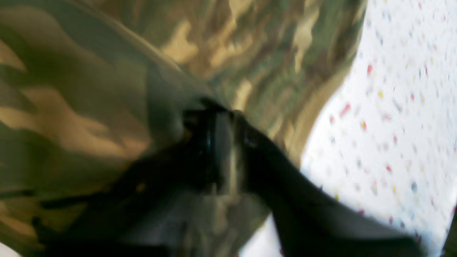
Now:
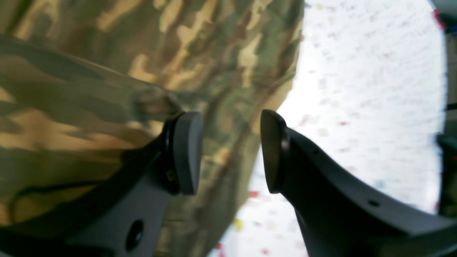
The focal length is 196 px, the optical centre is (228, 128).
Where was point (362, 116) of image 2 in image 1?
[405, 112]
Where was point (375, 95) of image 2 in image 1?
[420, 89]
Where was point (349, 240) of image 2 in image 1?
on the gripper
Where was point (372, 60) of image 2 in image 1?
[422, 49]
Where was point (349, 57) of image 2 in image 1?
[401, 43]
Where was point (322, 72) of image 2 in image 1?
[373, 59]
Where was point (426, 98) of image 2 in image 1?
out of view
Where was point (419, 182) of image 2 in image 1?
[448, 185]
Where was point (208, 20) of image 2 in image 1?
out of view
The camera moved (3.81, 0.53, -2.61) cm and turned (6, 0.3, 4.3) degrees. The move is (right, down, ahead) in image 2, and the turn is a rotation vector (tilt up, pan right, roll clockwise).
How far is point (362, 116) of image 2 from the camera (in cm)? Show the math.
Same point in image 1: (405, 112)
Lens distortion: small
With the camera's turn undone = (405, 112) rotated by (-6, -0.3, -4.3) degrees = (401, 120)
Disparity in x = 401 - 362 = 39 px
Pixels from centre = 401 - 228 = 173 px
Depth = (focal length * move right - pixels from centre * move ahead) / disparity = (196 * 3.81 - 173 * (-2.61)) / 39 = (746.76 - (-451.53)) / 39 = 1198.29 / 39 = 30.7 cm
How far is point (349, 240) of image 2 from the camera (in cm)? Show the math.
Same point in image 1: it moves with the camera, so can't triangulate
Estimated depth: about 5.4 cm
